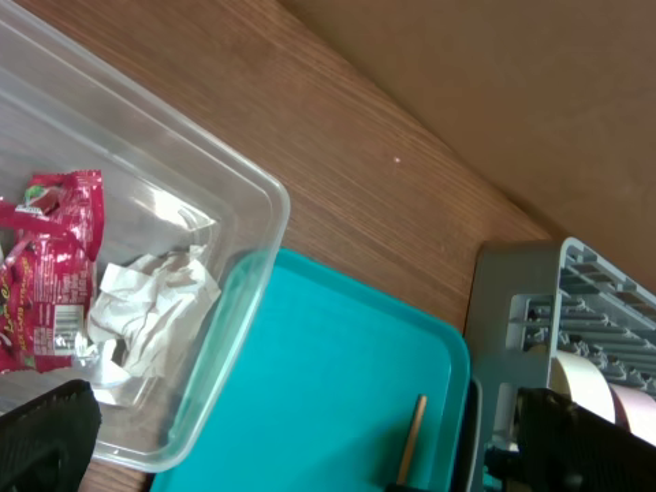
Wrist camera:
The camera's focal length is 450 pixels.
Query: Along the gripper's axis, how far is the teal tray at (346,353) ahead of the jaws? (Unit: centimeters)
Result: about 26.8 cm
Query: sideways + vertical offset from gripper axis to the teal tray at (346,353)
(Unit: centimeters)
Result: right by 3.5 cm, down by 20.7 cm
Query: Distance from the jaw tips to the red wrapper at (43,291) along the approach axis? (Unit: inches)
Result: about 6.8 in
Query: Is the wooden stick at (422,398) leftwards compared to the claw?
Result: nope
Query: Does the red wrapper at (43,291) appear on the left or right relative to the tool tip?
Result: left
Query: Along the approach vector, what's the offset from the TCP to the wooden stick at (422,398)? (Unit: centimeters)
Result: about 27.9 cm
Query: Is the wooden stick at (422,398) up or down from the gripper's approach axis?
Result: down
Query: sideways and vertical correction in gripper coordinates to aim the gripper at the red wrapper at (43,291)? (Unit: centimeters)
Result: left by 17.3 cm, down by 7.9 cm
